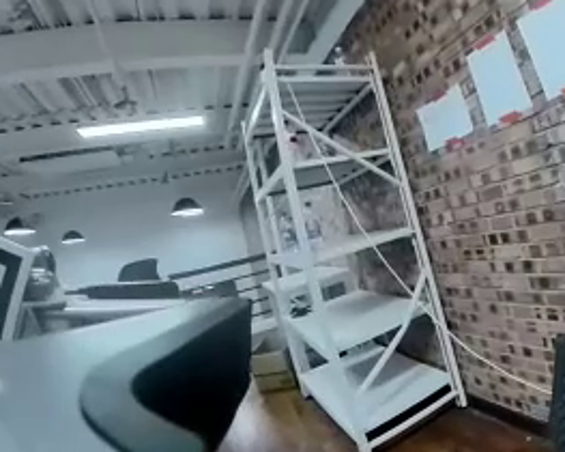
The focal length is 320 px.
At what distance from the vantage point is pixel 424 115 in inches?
51.86

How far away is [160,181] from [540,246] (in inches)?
222.00

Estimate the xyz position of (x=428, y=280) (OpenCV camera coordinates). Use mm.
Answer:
(702, 297, 1526)

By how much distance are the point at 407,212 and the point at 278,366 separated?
1611 millimetres

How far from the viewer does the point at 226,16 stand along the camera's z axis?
2.466 metres

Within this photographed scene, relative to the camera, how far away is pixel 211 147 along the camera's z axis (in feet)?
18.150

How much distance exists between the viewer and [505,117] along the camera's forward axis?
88.8cm

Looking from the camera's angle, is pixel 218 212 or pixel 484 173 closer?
pixel 484 173

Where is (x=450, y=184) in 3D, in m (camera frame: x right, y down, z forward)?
(0.711, -0.163, 1.266)

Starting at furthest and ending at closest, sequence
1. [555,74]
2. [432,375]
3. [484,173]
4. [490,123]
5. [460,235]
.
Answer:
1. [432,375]
2. [460,235]
3. [484,173]
4. [490,123]
5. [555,74]

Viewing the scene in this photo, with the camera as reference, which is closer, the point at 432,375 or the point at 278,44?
the point at 432,375

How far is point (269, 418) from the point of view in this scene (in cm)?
216.1

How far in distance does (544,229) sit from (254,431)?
2023mm

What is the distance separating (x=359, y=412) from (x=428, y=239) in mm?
936

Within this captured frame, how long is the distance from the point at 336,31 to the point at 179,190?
14.237ft

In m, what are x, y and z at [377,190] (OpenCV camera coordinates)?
(0.563, -0.206, 1.917)

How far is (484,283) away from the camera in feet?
3.944

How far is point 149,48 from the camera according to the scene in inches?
92.82

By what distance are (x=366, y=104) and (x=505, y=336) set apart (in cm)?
145.4

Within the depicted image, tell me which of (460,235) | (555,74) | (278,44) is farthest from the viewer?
(278,44)

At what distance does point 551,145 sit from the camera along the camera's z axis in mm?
749

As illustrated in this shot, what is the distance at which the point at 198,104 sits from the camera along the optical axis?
13.593 feet
